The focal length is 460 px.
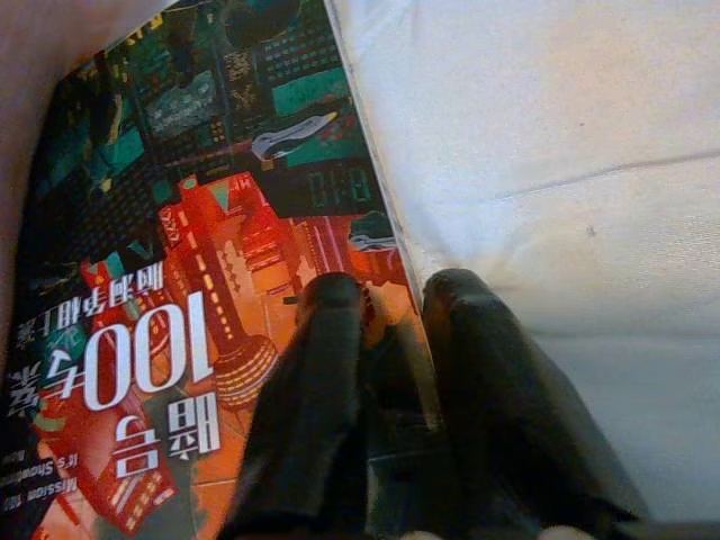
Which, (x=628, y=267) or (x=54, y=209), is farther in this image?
(x=54, y=209)

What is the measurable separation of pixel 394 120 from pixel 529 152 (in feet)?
0.12

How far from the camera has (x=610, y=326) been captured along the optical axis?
92 millimetres

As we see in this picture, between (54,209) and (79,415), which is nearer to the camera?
(79,415)

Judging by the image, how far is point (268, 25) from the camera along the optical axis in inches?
5.73

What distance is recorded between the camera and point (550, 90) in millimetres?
109

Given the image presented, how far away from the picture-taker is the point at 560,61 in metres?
0.11

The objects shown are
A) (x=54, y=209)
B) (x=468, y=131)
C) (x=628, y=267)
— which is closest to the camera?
(x=628, y=267)

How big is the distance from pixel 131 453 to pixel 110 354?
0.03 m

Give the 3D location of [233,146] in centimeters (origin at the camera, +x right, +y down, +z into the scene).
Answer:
(-3.8, -3.6, 13.8)

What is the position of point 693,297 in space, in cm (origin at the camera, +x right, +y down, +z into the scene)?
(6.3, 0.6, 8.7)

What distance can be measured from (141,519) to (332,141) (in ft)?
0.35

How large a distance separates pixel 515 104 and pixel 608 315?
55 mm

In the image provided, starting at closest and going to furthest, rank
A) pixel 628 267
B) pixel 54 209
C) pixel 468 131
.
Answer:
1. pixel 628 267
2. pixel 468 131
3. pixel 54 209

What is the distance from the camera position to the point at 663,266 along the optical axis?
9.0 centimetres

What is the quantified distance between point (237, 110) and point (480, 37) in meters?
0.07

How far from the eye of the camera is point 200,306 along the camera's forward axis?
0.411ft

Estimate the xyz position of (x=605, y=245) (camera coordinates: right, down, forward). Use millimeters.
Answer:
(52, -4, 96)

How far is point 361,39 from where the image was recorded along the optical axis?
133 millimetres

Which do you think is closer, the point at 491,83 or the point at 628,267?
the point at 628,267

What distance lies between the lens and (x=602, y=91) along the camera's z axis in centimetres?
10.4

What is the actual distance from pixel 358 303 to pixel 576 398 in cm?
4.2

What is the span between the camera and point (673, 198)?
0.304 feet
